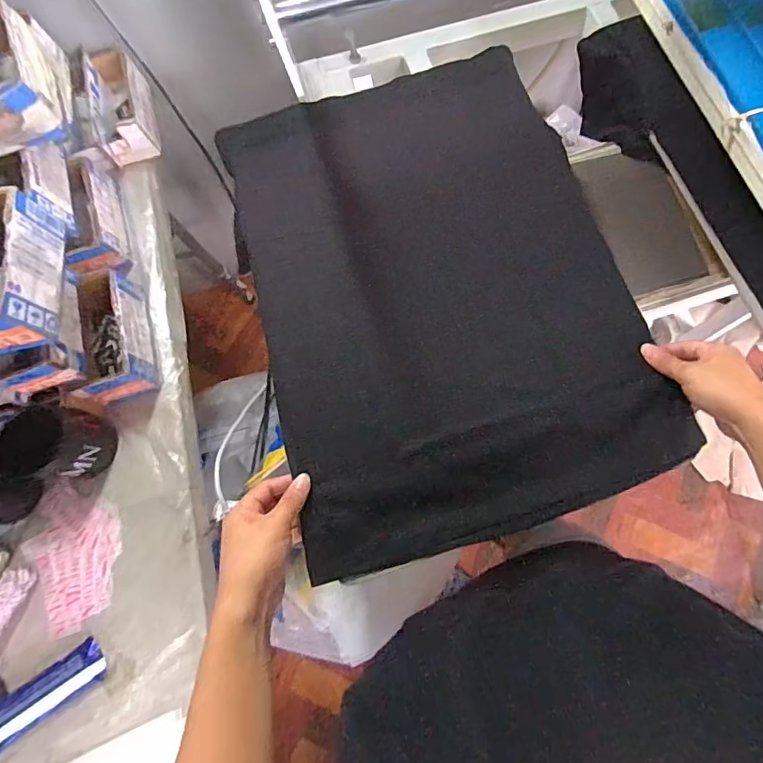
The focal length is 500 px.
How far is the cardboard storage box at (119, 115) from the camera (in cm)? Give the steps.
Edge pixels: (105, 49), (129, 168)
Physical size ≈ 19.6 cm
Size in pixels = √((129 - 105)² + (168 - 49)²) = 121 px
Distance from the camera = focal length × physical size / size in pixels = 500 × 19.6 / 121 = 81.0 cm
